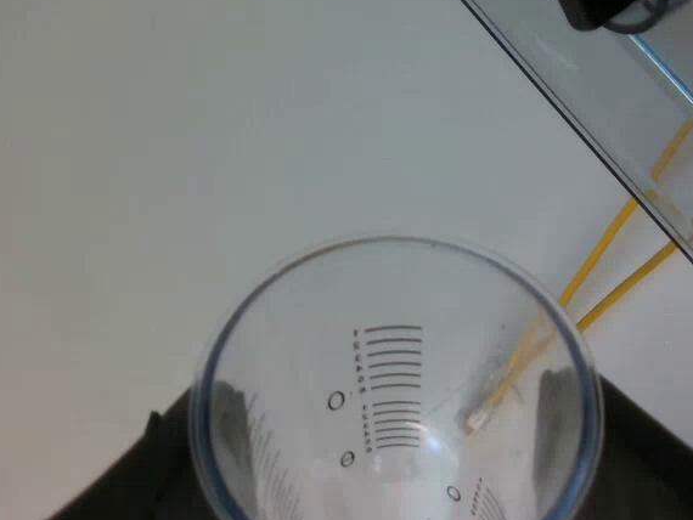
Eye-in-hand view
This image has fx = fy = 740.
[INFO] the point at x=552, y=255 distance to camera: 93.6 cm
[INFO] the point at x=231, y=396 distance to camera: 11.0 cm
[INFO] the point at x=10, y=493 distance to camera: 84.3 cm
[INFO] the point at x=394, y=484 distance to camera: 15.5 cm
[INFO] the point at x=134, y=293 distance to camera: 87.7 cm
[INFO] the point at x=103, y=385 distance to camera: 86.5 cm
